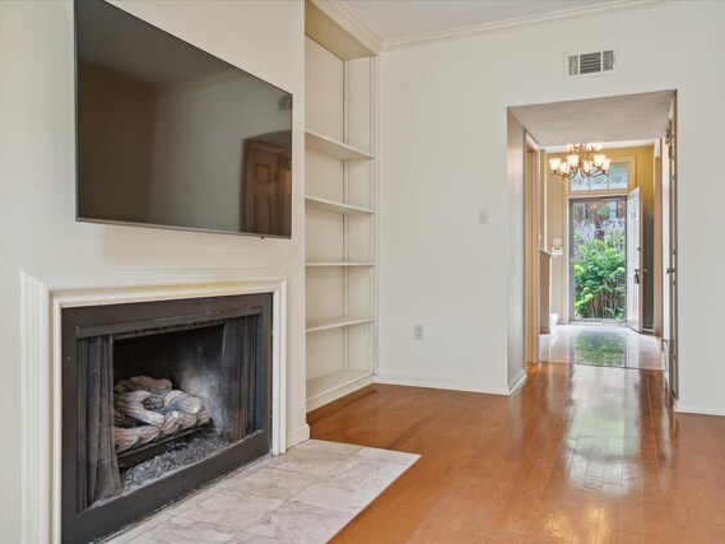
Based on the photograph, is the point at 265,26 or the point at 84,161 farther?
the point at 265,26

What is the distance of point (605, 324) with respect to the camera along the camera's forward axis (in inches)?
361

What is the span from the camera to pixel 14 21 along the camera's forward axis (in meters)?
1.67

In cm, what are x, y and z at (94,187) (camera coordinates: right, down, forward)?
(-82, -26, 178)

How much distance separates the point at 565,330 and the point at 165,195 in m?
7.35

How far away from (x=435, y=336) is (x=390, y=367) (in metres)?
0.46

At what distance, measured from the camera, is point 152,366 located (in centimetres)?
257

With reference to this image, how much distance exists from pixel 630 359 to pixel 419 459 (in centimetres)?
373

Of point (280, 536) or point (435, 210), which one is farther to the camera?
point (435, 210)

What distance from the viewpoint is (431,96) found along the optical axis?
4.51m

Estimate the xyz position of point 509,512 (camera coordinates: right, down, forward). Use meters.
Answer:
(0.57, 0.93, 2.24)

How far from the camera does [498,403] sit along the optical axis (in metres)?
4.01

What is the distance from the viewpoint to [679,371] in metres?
3.81

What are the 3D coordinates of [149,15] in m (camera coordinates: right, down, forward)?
(-0.81, -0.97, 2.19)

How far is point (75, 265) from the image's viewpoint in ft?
6.04

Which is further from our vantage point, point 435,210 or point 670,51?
point 435,210

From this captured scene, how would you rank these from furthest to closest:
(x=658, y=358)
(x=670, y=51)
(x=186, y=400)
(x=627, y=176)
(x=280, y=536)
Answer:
1. (x=627, y=176)
2. (x=658, y=358)
3. (x=670, y=51)
4. (x=186, y=400)
5. (x=280, y=536)

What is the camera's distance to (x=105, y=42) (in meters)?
1.82

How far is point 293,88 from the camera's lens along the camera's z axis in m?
3.14

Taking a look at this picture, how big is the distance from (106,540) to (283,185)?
5.48 feet

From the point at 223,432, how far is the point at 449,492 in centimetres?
104

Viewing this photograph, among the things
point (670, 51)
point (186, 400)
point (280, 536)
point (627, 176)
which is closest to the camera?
point (280, 536)

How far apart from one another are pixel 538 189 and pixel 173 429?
4582 millimetres
